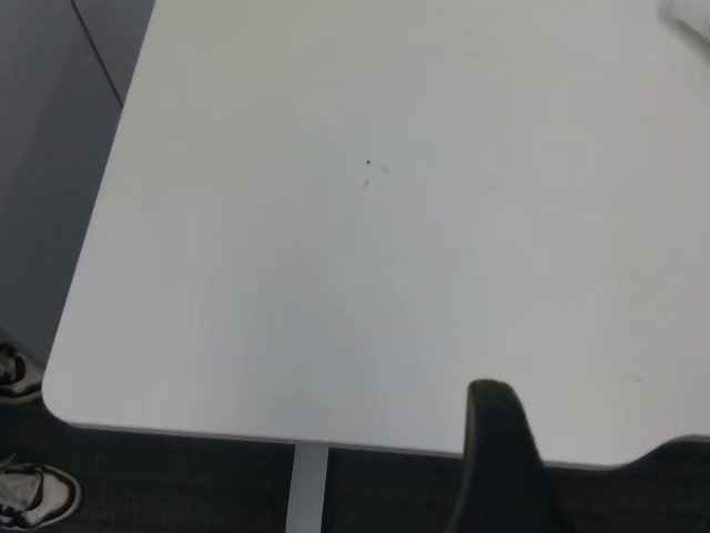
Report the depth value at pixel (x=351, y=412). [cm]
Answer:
48.0
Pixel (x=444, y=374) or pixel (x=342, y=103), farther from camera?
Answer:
pixel (x=342, y=103)
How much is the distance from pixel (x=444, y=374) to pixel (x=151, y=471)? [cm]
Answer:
114.1
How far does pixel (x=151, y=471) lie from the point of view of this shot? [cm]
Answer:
145.3
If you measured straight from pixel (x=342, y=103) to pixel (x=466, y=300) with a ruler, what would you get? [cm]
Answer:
21.3
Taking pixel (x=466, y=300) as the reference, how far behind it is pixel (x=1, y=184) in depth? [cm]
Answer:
31.4
